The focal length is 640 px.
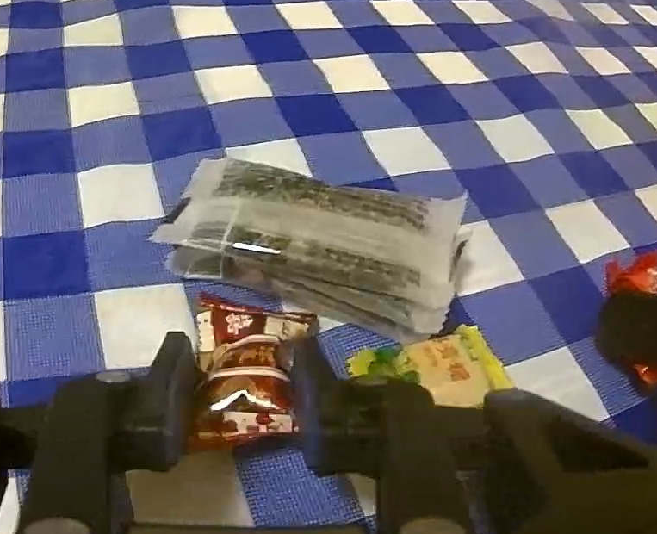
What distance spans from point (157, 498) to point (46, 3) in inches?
10.26

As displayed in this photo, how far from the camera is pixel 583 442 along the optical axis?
0.09 meters

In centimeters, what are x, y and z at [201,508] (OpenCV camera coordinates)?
(-3.0, 6.0, 14.9)

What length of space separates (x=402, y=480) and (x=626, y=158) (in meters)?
0.25

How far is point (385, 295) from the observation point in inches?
7.13

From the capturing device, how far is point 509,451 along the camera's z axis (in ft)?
0.28

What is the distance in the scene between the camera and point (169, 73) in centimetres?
26.3

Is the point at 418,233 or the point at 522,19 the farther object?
the point at 522,19

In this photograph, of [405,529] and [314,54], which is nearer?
[405,529]

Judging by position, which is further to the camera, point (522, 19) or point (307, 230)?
point (522, 19)

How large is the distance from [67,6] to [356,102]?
15.8 cm

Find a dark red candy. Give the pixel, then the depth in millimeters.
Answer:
(241, 383), 138 millimeters

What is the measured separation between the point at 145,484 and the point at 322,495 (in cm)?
4.4

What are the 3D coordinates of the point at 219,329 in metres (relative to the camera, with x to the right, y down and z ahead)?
(-0.026, 0.015, 0.151)

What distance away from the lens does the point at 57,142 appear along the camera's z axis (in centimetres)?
22.3

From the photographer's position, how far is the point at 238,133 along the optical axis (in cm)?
24.2

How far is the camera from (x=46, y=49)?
26.1 cm

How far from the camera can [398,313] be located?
181mm
